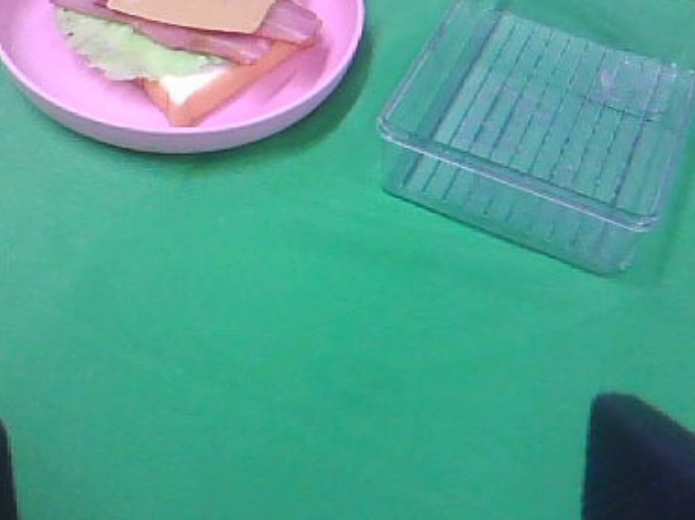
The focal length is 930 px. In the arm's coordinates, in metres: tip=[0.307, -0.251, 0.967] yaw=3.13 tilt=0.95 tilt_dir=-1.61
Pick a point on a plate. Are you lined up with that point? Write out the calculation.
Plate: pixel (45, 58)
Spot straight below the gripper: below the picture
Error right in the picture ≈ -0.114 m
Error up in the picture ≈ 0.319 m
Picture right, in the arm's axes = (cos(yaw), sin(yaw)) = (cos(3.13), sin(3.13)) = (-1.000, 0.012)
Picture up, in the arm's axes = (-sin(yaw), cos(yaw)) = (-0.012, -1.000)
Move = error right * picture right + error up * picture up = -0.114 * (-1.000, 0.012) + 0.319 * (-0.012, -1.000) = (0.110, -0.320) m
New position = tip + move = (0.307, -0.251) + (0.110, -0.320) = (0.417, -0.571) m
Distance to move = sqrt(0.110^2 + (-0.320)^2) = 0.338 m
Lined up (within 0.02 m)? 0.338 >= 0.02, so no
